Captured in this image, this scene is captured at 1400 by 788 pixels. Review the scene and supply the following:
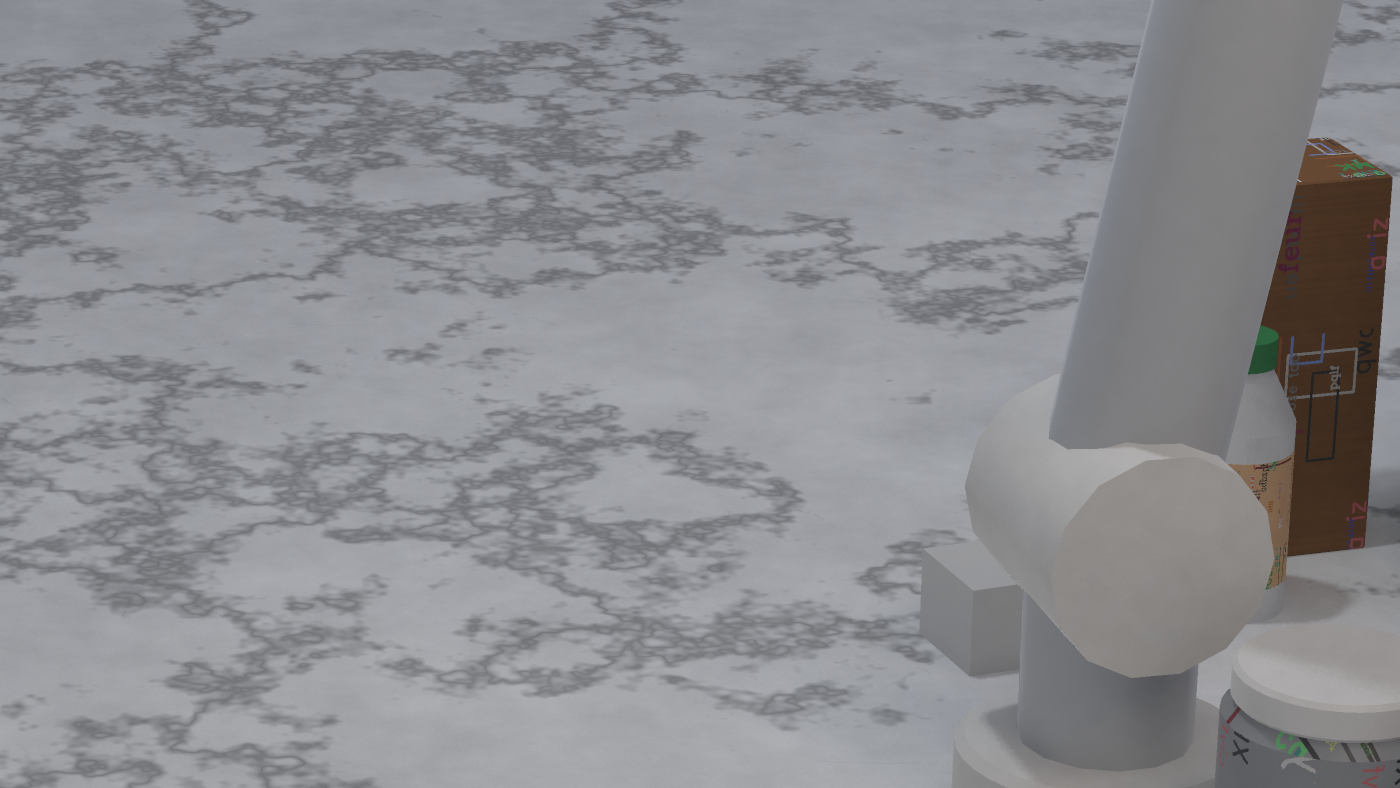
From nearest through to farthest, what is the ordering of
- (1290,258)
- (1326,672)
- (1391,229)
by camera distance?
1. (1326,672)
2. (1290,258)
3. (1391,229)

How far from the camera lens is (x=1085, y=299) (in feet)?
5.64

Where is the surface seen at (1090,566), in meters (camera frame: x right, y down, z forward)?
(0.146, 0.065, 1.699)

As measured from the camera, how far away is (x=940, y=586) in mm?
1938

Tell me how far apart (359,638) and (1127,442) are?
0.40m

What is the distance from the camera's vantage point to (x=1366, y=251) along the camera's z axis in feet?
6.61

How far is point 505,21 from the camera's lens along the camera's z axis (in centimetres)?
289.0

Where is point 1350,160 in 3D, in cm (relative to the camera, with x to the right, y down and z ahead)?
(29.1, -10.4, 202.8)

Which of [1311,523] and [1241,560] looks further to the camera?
[1311,523]

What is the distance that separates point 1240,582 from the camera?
1720 mm

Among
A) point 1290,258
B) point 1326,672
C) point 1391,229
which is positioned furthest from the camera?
point 1391,229

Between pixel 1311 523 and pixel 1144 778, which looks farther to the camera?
pixel 1311 523

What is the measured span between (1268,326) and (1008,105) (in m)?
0.74

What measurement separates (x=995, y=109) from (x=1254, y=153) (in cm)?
105.3

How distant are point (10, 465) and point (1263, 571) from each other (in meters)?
0.68

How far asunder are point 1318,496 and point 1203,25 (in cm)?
43.6

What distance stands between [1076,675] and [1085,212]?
0.83 meters

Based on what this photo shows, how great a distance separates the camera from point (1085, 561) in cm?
169.8

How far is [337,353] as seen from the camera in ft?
7.51

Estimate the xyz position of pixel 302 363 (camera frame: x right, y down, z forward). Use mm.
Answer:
(-199, -15, 2274)

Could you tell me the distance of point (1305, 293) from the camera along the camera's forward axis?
201.3 centimetres

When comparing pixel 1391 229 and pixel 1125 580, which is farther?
pixel 1391 229

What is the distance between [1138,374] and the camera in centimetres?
170.1
